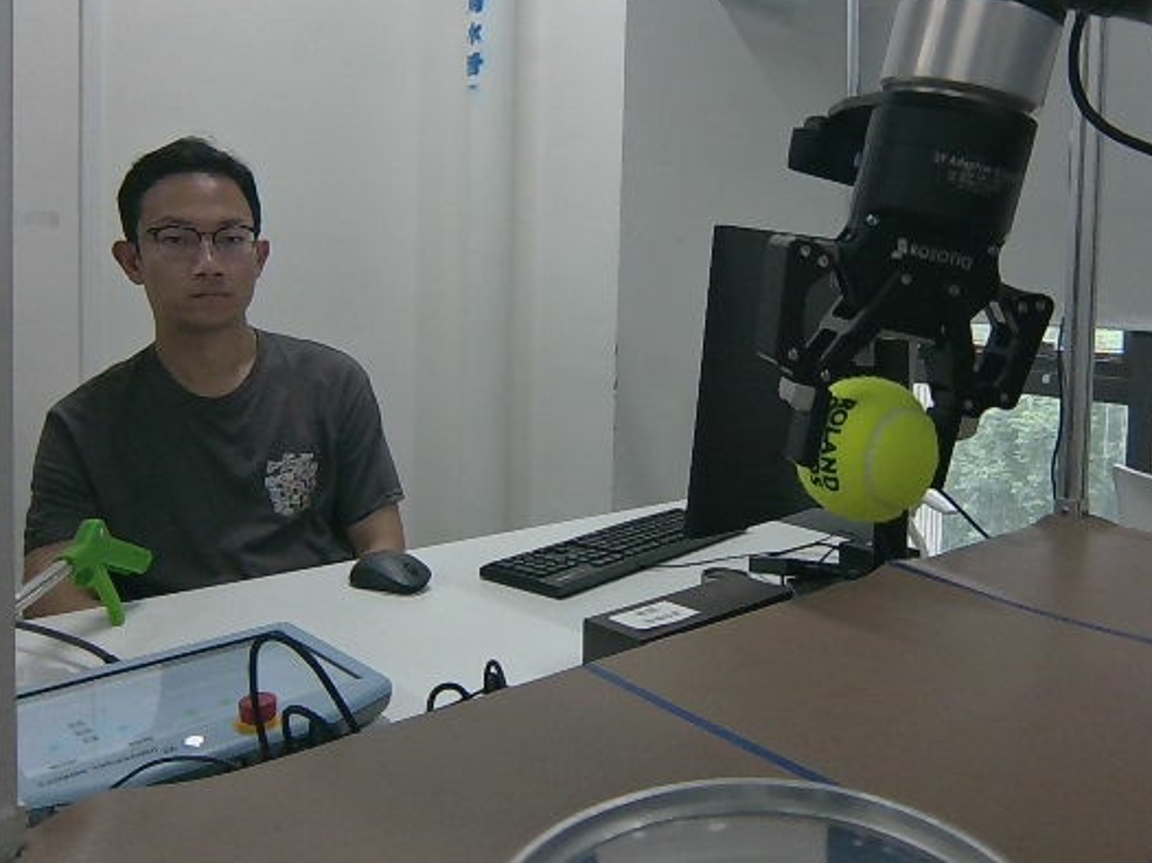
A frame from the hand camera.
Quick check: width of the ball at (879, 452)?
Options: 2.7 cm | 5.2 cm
5.2 cm
